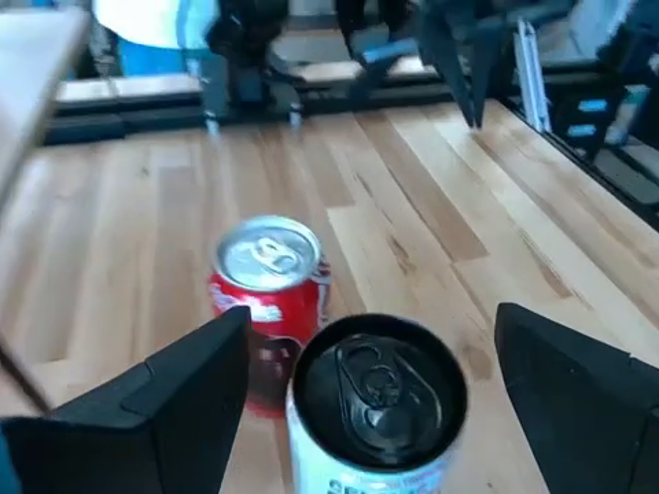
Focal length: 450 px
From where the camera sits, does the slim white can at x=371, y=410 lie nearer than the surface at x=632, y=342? Yes.
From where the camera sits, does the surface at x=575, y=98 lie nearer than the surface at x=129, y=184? No.
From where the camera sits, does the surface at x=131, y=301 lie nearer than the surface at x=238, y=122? Yes.
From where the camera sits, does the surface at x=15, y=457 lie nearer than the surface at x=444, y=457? Yes.
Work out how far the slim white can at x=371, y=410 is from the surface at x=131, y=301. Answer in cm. Roughly 29.0 cm in a straight line.
